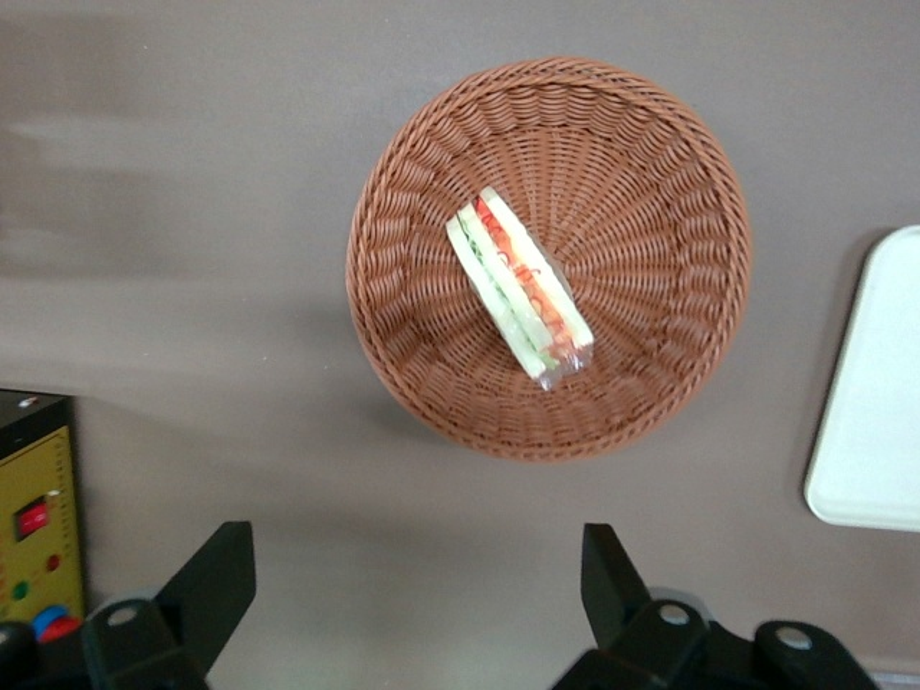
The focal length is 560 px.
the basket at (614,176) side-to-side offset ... right: 12.9 centimetres
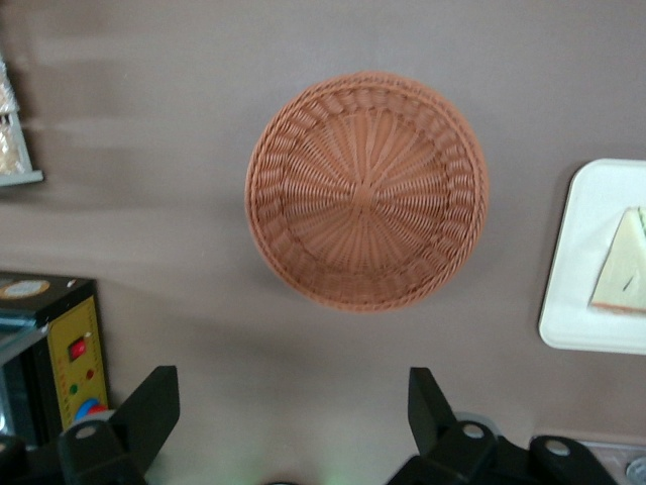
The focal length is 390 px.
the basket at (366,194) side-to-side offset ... right: 6.8 centimetres
